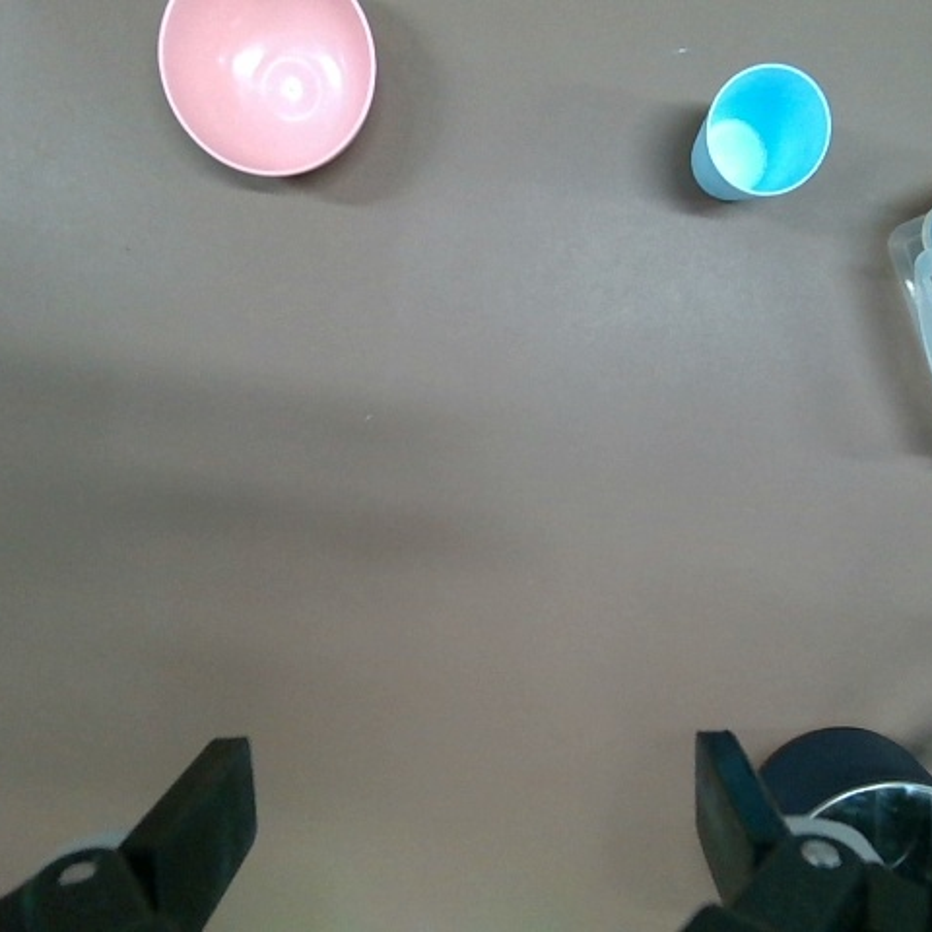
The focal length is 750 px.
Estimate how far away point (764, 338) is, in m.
0.554
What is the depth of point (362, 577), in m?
0.581
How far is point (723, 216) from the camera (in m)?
0.537
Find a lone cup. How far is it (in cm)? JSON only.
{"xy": [760, 133], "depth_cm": 51.8}
